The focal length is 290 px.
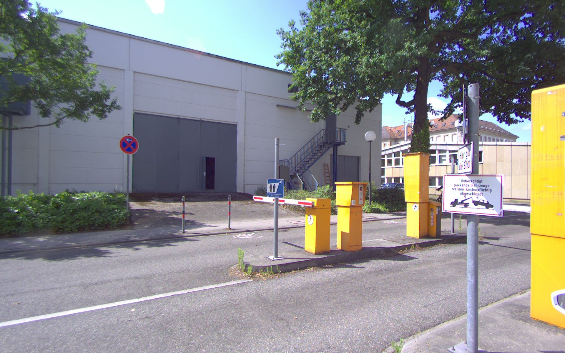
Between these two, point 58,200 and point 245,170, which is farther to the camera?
point 245,170

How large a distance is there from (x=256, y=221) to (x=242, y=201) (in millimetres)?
4199

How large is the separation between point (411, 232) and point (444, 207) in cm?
531

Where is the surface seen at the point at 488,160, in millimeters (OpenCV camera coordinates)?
(20336, -1765, 28868)

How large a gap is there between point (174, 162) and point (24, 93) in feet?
27.0

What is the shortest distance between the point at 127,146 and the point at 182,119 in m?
7.60

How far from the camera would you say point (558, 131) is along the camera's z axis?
2742 millimetres

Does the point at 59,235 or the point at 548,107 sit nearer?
the point at 548,107

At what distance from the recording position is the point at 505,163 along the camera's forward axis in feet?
90.9

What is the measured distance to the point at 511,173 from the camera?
27287 millimetres

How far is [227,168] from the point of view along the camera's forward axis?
1805 cm

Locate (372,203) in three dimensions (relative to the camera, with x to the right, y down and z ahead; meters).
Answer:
(4.57, 1.26, 15.09)

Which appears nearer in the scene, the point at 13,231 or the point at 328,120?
the point at 13,231

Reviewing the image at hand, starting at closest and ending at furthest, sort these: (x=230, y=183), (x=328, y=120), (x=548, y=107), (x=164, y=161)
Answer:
(x=548, y=107) → (x=164, y=161) → (x=230, y=183) → (x=328, y=120)

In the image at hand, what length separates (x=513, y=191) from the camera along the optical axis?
1067 inches

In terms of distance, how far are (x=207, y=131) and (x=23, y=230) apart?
10720 millimetres

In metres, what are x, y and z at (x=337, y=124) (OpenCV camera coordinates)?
(4.09, -4.01, 22.27)

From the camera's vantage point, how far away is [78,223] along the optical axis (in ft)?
27.6

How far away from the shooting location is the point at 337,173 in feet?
73.9

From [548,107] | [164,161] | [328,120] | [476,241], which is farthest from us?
[328,120]

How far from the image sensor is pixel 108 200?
1002 centimetres

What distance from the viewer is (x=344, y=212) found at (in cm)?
580

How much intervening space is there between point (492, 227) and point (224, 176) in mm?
13622
